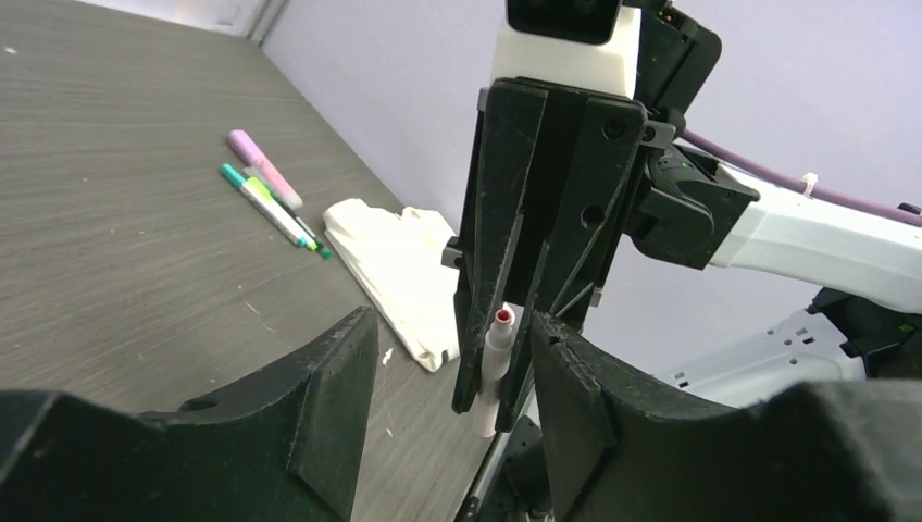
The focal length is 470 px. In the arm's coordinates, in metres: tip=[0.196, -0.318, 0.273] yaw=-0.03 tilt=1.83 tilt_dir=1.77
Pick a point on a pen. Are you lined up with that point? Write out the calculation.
Pen: at (251, 187)
Going straight down, the gripper lands: below the image
Error right in the image ≈ -0.116 m
Error up in the image ≈ 0.368 m
Image right, in the arm's axes = (cos(yaw), sin(yaw)) = (cos(-0.03), sin(-0.03)) = (1.000, -0.030)
Image up, in the arm's axes = (-sin(yaw), cos(yaw)) = (0.030, 1.000)
Move = error right * image right + error up * image up = -0.116 * (1.000, -0.030) + 0.368 * (0.030, 1.000) = (-0.105, 0.371) m
Goal = tip + move = (0.196, -0.318) + (-0.105, 0.371) = (0.091, 0.053) m
Distance to move = sqrt((-0.105)^2 + 0.371^2) = 0.386 m
Lined up (within 0.02 m)? 0.386 >= 0.02, so no
